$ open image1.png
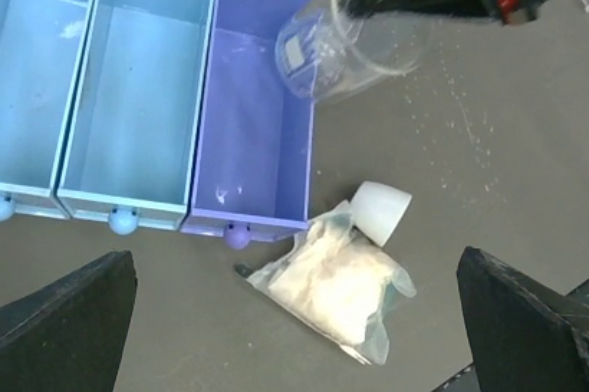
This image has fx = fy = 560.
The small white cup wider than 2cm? Yes.
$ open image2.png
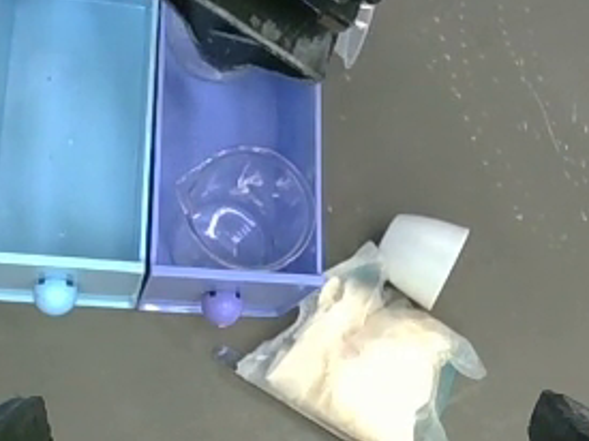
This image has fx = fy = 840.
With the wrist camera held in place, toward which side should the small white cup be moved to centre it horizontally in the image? left
